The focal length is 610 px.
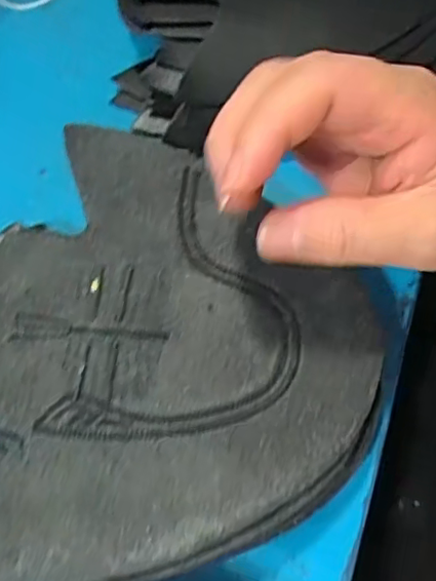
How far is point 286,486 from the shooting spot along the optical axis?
23.0cm

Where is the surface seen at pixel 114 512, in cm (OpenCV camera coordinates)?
(-3.9, 8.3, 22.5)

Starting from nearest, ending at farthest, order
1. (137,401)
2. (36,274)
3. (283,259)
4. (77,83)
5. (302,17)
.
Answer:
(283,259), (137,401), (36,274), (302,17), (77,83)

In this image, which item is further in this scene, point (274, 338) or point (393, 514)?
point (393, 514)

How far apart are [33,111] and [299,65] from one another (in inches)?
8.81

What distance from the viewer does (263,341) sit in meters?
0.253

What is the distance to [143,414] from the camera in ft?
0.789

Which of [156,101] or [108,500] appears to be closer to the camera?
[108,500]

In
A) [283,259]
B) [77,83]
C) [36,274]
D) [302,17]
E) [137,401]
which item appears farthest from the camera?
[77,83]

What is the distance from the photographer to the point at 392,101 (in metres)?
0.190

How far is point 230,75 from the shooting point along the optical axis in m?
0.307

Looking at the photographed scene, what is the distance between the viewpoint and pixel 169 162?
284 millimetres

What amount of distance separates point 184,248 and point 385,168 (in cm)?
9.6

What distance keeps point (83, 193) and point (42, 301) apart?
0.187ft

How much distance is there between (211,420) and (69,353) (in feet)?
0.214

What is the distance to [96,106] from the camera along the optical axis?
0.352 m

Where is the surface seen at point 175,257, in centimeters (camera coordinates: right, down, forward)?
(-1.9, -1.5, 26.8)

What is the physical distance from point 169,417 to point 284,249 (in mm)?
82

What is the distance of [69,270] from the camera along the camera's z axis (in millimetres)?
267

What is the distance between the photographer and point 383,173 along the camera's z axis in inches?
8.28

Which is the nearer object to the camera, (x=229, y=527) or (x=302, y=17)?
(x=229, y=527)

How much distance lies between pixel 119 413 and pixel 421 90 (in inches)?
6.21

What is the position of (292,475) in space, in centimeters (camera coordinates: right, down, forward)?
(2.8, 7.0, 23.2)
